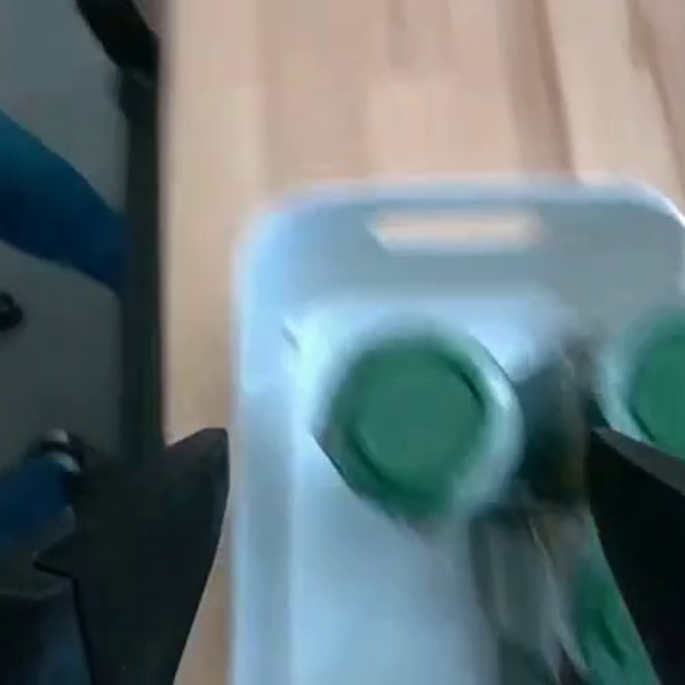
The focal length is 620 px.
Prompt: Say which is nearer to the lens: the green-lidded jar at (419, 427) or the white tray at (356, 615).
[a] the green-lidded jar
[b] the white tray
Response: a

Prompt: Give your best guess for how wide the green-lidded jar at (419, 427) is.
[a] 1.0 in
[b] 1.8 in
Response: b

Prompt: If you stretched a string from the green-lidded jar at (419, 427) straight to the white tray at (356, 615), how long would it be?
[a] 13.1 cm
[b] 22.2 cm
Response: a

